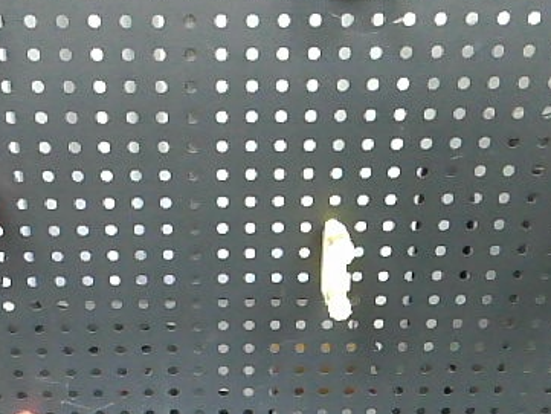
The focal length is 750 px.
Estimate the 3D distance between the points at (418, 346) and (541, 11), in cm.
19.4
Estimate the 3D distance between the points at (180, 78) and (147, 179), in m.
0.057
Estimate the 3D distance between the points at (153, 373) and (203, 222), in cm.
10.4
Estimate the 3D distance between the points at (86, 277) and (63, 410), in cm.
9.4
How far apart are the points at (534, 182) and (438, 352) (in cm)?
11.4
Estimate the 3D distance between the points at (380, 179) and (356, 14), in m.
0.087
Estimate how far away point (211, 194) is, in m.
0.418
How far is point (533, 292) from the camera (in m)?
0.452
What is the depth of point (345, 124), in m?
0.403
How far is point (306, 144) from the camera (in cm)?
40.7
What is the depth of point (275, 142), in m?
0.406
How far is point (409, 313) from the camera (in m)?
0.451
